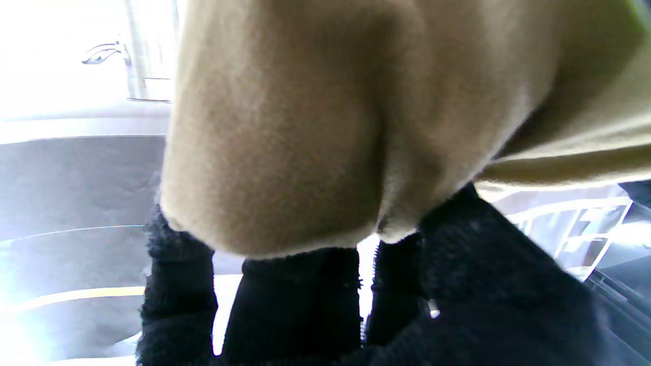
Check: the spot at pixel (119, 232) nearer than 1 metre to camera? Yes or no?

Yes.

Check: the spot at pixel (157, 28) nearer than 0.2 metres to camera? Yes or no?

No.

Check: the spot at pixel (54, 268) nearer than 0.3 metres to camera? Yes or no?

No.

